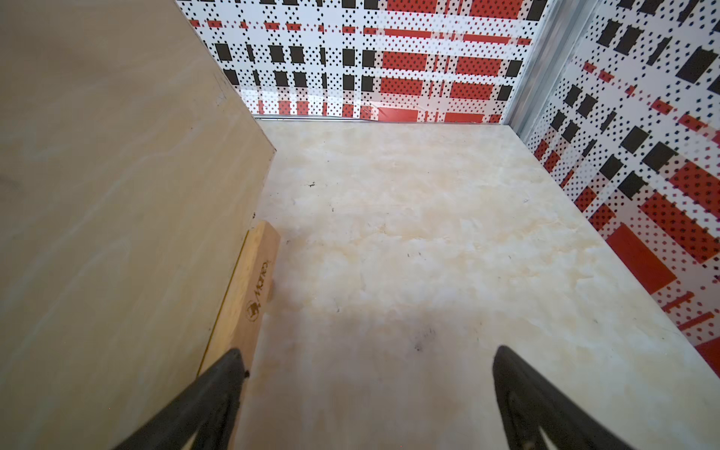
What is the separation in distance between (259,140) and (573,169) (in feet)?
1.311

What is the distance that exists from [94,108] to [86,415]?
4.15 inches

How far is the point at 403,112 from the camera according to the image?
436mm

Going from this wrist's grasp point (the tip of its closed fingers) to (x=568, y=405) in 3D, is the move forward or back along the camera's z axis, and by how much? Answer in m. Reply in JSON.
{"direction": "back", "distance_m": 0.028}

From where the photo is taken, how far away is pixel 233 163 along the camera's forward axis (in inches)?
6.83

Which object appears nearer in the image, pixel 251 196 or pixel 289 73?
pixel 251 196

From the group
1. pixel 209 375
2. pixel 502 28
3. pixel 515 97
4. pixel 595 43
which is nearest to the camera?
pixel 209 375

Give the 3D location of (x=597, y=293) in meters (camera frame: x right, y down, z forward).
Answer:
(0.198, 0.057, 0.211)

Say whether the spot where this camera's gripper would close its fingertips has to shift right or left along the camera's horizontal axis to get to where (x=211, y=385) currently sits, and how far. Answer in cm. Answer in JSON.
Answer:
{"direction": "left", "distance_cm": 4.7}

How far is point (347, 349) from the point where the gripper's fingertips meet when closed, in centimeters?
8.8

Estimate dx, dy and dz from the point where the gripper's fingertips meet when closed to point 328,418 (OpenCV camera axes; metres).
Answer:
(-0.021, 0.059, 0.055)

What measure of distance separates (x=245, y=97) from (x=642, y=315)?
54.7 cm

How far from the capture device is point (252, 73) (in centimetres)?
40.6

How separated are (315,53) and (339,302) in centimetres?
35.9

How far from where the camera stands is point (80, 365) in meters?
0.083

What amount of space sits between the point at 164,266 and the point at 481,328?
20.1cm

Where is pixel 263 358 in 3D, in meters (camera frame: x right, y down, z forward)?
(-0.067, 0.086, 0.170)

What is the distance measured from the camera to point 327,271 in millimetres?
216

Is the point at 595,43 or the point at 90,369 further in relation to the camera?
the point at 595,43

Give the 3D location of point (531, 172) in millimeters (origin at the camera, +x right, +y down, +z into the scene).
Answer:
(215, -58, 320)

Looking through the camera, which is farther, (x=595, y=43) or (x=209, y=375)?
(x=595, y=43)

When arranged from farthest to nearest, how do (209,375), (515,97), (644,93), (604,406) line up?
(515,97) → (644,93) → (604,406) → (209,375)

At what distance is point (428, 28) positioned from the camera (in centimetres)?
36.2

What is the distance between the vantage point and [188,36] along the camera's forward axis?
0.527ft

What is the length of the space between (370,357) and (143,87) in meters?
0.194

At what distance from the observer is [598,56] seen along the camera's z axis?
309 mm

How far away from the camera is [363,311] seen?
19.4 centimetres
